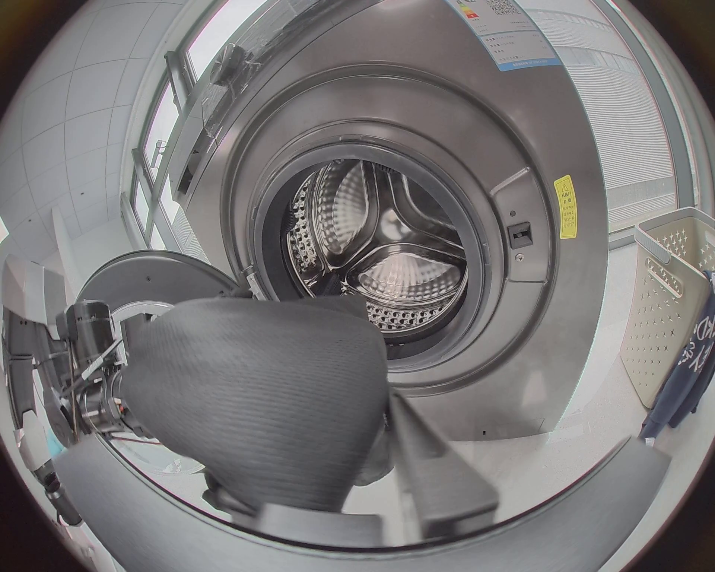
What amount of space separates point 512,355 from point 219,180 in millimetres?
467

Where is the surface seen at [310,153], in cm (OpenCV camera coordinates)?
(-4.9, -13.4, 17.0)

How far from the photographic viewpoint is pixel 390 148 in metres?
0.145

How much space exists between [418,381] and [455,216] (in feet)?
0.830

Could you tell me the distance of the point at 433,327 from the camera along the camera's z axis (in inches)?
11.31

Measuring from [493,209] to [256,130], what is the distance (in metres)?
0.268

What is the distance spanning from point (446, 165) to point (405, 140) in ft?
0.135

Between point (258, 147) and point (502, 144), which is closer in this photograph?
point (502, 144)

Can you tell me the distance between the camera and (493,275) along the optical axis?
0.166m

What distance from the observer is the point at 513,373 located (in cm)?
20.4

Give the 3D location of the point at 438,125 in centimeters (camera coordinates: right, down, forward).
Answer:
(6.6, -13.2, 12.4)

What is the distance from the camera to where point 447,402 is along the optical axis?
27.9 cm

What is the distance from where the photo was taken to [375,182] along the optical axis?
427 millimetres

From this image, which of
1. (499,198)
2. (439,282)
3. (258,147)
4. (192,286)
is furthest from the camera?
(439,282)

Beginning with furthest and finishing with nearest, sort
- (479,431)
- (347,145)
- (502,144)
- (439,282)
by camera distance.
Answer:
(439,282) → (479,431) → (347,145) → (502,144)

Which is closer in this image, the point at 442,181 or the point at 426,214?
the point at 442,181

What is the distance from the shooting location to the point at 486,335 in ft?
0.659

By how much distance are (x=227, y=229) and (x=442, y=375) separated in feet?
1.359

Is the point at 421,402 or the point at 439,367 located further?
the point at 421,402

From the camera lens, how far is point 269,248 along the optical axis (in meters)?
0.285

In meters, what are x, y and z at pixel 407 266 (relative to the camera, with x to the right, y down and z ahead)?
(0.133, -0.052, 0.510)

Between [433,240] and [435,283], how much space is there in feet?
0.389

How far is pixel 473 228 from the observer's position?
0.154 m
